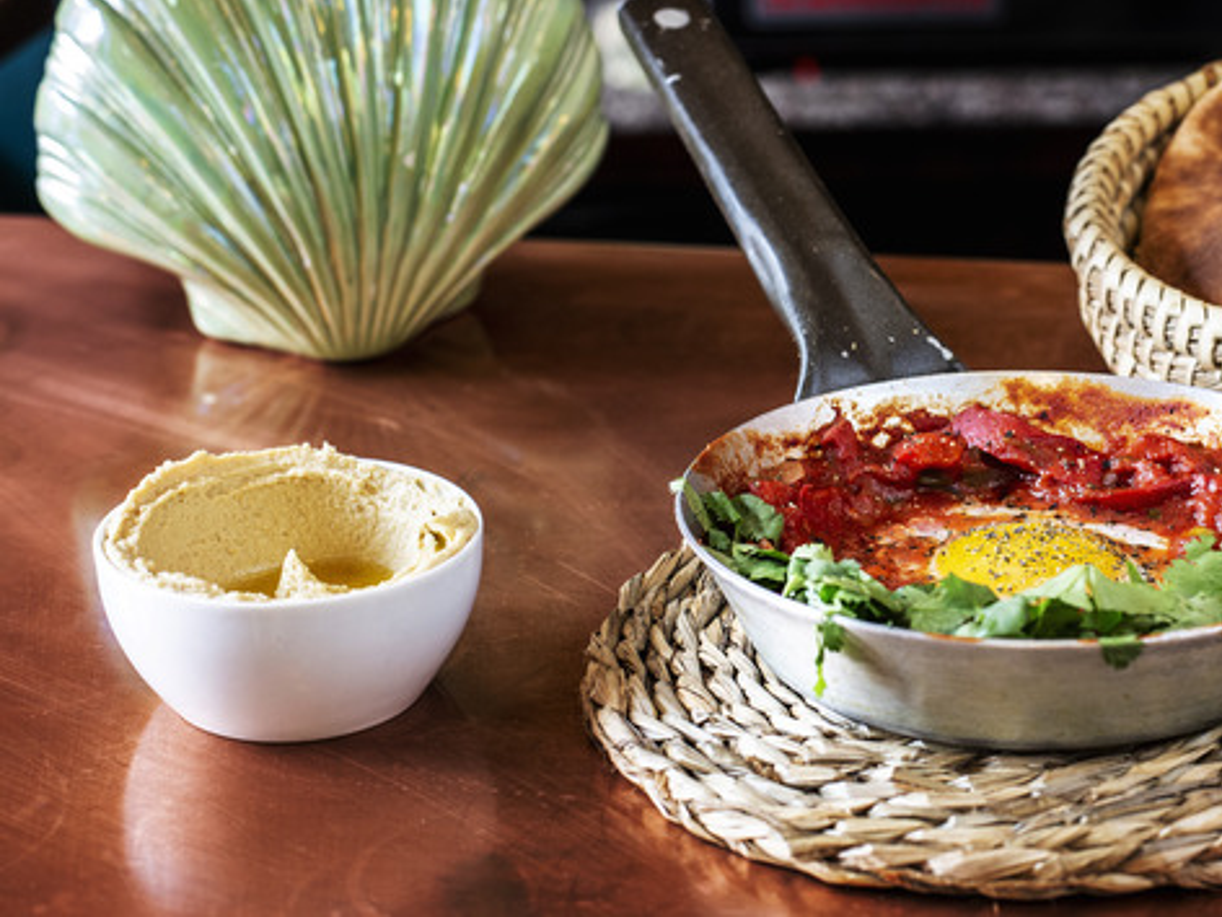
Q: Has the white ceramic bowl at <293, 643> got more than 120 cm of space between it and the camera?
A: No.
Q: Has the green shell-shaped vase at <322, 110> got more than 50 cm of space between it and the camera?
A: Yes.
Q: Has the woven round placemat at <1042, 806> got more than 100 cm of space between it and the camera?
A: No.
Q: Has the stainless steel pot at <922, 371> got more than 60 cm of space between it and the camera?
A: Yes.
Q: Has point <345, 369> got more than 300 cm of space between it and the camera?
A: No.
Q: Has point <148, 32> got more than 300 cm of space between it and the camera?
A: No.
